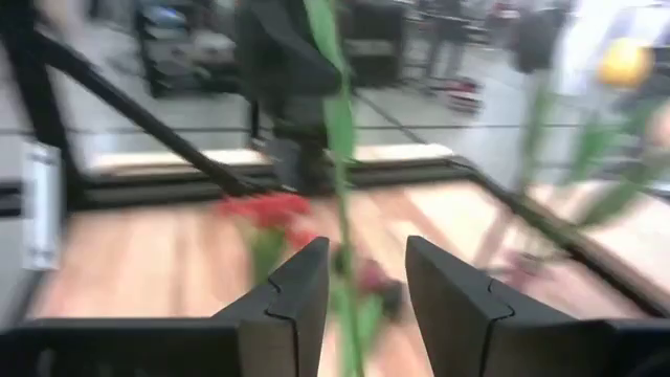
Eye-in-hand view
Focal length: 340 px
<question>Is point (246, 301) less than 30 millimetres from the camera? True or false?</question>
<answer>false</answer>
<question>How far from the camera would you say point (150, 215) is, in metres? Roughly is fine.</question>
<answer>roughly 0.50 metres</answer>
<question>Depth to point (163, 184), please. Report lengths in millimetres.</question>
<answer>roughly 539 millimetres</answer>
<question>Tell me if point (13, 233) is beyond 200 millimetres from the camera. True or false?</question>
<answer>true</answer>
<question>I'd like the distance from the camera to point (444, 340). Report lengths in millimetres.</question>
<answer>roughly 78 millimetres</answer>
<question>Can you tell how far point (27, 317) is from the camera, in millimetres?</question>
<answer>roughly 336 millimetres</answer>
